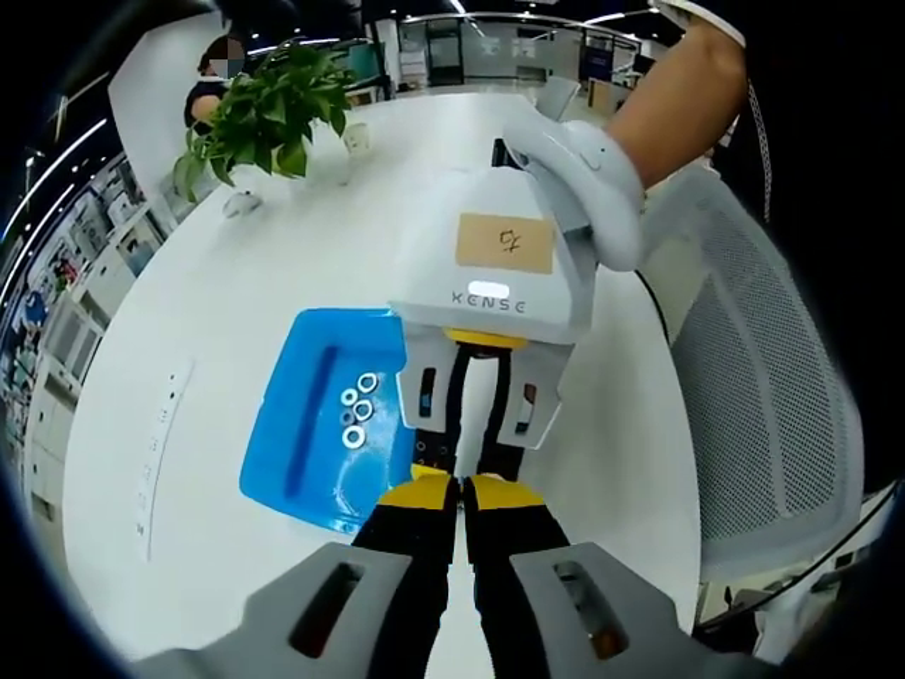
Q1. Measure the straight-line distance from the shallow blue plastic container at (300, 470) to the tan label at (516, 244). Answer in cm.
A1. Somewhere around 23.9 cm.

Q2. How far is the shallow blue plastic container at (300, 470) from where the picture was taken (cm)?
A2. Somewhere near 20.7 cm.

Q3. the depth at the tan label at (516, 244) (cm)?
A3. Roughly 7.3 cm from the viewpoint.

